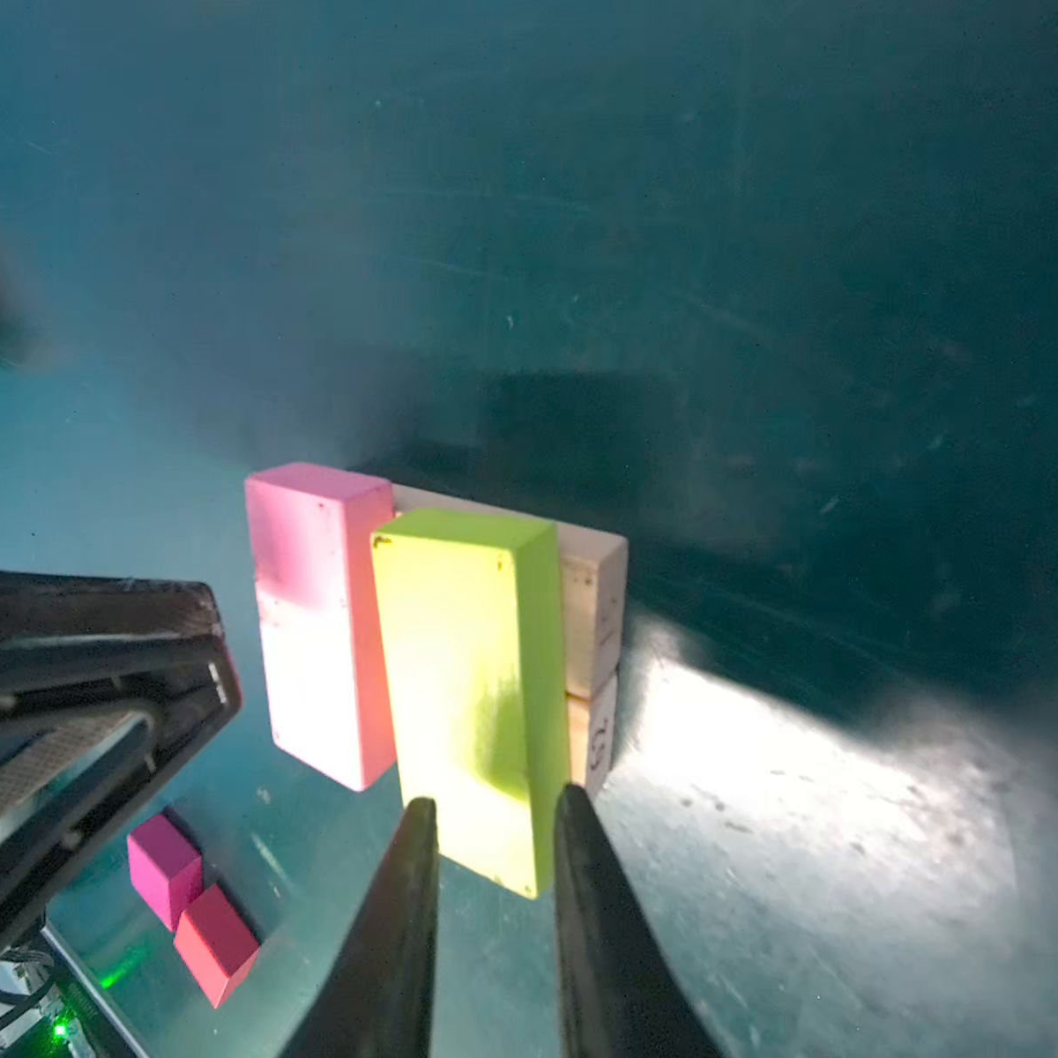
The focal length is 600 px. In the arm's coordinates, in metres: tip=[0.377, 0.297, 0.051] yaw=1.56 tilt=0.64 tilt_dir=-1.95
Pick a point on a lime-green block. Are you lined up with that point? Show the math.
Lime-green block: pixel (462, 659)
Where the gripper would land if lowered vertically: (497, 796)
Offset right in the picture ~ -0.007 m
Offset up in the picture ~ 0.023 m
Picture right, in the arm's axes = (cos(yaw), sin(yaw)) = (cos(1.56), sin(1.56)) = (0.011, 1.000)
Picture up, in the arm's axes = (-sin(yaw), cos(yaw)) = (-1.000, 0.011)
Move = offset right * picture right + offset up * picture up = -0.007 * (0.011, 1.000) + 0.023 * (-1.000, 0.011) = (-0.023, -0.007) m
New position = tip + move = (0.377, 0.297) + (-0.023, -0.007) = (0.354, 0.290) m
Distance to move = sqrt((-0.023)**2 + (-0.007)**2) = 0.024 m
Lined up (within 0.02 m)? 0.024 >= 0.02, so no
